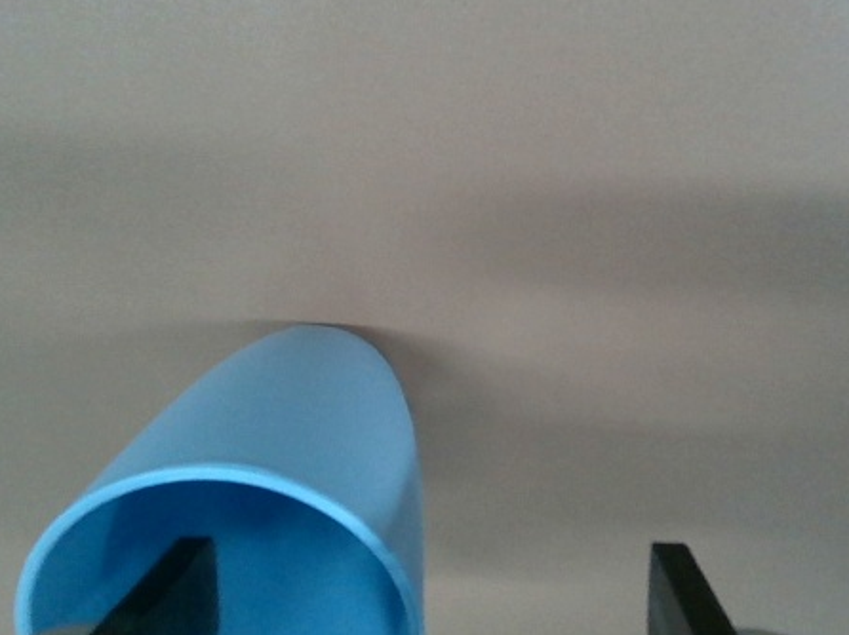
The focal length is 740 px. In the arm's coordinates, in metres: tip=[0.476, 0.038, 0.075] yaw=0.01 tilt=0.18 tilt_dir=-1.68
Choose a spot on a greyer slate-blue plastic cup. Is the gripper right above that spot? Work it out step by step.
Greyer slate-blue plastic cup: at (282, 459)
Going straight down, the gripper lands at: (439, 559)
Error right in the picture ≈ -0.028 m
Error up in the picture ≈ 0.033 m
Picture right, in the arm's axes = (cos(yaw), sin(yaw)) = (cos(0.01), sin(0.01)) = (1.000, 0.010)
Picture up, in the arm's axes = (-sin(yaw), cos(yaw)) = (-0.010, 1.000)
Move = error right * picture right + error up * picture up = -0.028 * (1.000, 0.010) + 0.033 * (-0.010, 1.000) = (-0.028, 0.033) m
Goal = tip + move = (0.476, 0.038) + (-0.028, 0.033) = (0.448, 0.071) m
Distance to move = sqrt((-0.028)^2 + 0.033^2) = 0.043 m
Lined up (within 0.02 m)? 0.043 >= 0.02, so no
